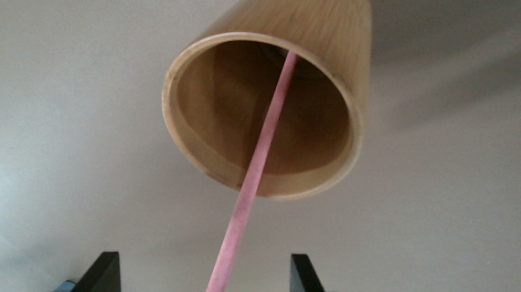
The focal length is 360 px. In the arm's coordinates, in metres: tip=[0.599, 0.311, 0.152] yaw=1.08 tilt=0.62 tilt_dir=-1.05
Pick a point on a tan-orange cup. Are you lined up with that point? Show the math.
Tan-orange cup: at (311, 9)
Going straight down, the gripper lands at: (283, 105)
Offset right in the picture ≈ 0.025 m
Offset up in the picture ≈ 0.103 m
Picture right, in the arm's axes = (cos(yaw), sin(yaw)) = (cos(1.08), sin(1.08)) = (0.471, 0.882)
Picture up, in the arm's axes = (-sin(yaw), cos(yaw)) = (-0.882, 0.471)
Move = offset right × picture right + offset up × picture up = 0.025 × (0.471, 0.882) + 0.103 × (-0.882, 0.471) = (-0.079, 0.071) m
Target = tip + move = (0.599, 0.311) + (-0.079, 0.071) = (0.520, 0.382) m
Distance to move = √((-0.079)² + 0.071²) = 0.106 m
Lined up (within 0.02 m)? 0.106 ≥ 0.02, so no
